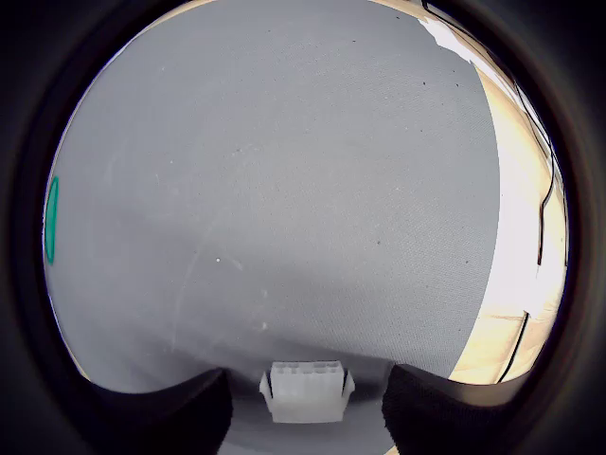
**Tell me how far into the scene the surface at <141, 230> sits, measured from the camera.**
about 3.2 inches

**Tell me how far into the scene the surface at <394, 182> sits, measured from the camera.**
about 3.2 inches

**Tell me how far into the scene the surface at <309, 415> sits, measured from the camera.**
about 2.7 inches

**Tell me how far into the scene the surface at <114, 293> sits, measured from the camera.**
about 3.1 inches

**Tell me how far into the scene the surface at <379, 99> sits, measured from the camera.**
about 3.2 inches

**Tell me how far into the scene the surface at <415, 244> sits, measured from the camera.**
about 3.2 inches

